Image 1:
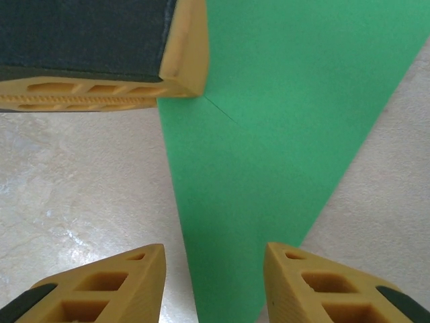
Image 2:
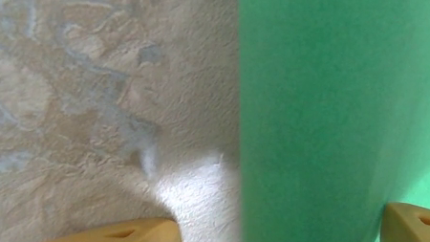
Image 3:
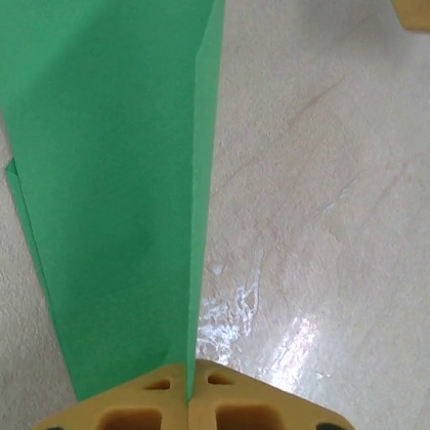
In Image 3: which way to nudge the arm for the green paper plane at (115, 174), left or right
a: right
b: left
b
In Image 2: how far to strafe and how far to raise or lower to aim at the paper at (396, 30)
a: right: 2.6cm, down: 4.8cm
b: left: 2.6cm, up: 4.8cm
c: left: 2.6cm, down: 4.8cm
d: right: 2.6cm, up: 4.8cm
d
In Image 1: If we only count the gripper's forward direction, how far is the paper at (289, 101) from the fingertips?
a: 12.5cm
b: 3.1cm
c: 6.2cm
c
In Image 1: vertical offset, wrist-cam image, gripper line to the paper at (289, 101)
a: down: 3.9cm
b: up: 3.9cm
b
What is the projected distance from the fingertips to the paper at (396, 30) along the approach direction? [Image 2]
0.7cm
